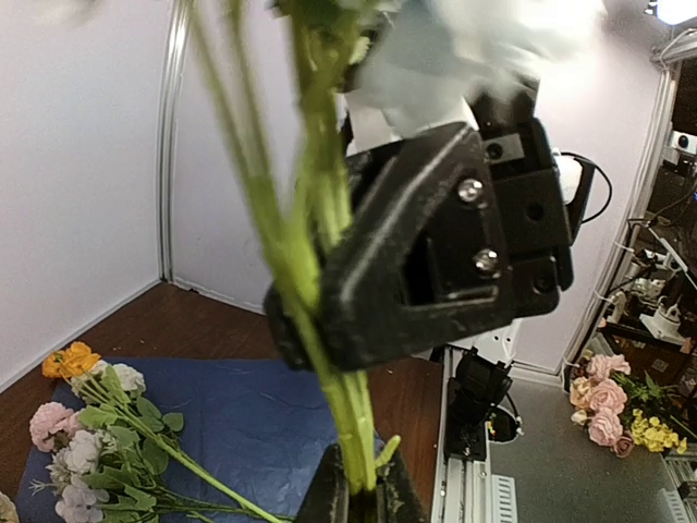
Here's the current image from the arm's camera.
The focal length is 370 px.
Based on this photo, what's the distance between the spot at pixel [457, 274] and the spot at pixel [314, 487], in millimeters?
It's about 70mm.
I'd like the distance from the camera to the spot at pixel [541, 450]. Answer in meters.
0.529m from the camera.
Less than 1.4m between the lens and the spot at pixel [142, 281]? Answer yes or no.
yes
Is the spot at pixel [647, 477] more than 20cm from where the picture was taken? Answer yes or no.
yes
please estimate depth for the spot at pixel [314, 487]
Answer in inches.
2.8in, roughly.
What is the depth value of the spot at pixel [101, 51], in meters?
It's roughly 0.493m from the lens.
